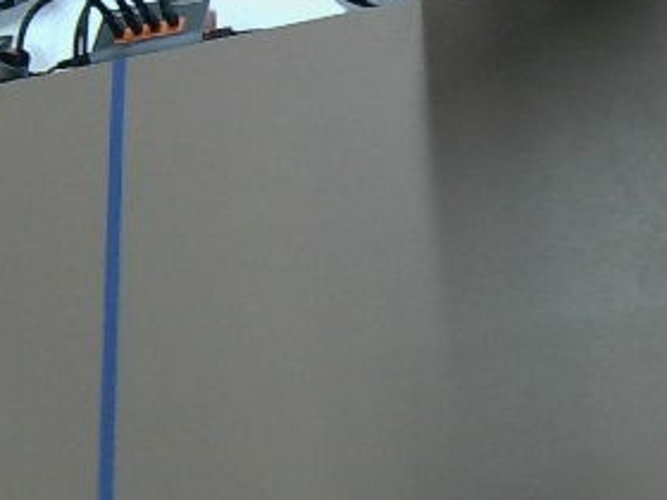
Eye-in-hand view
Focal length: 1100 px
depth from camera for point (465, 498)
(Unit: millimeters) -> around 607 millimeters
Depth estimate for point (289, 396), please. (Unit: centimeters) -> around 66.5 centimeters
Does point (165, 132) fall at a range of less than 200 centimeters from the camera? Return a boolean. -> true
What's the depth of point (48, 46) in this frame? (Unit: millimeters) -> around 948 millimeters
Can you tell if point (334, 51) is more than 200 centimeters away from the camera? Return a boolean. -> false
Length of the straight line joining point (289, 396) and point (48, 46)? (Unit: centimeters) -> around 43.1 centimeters
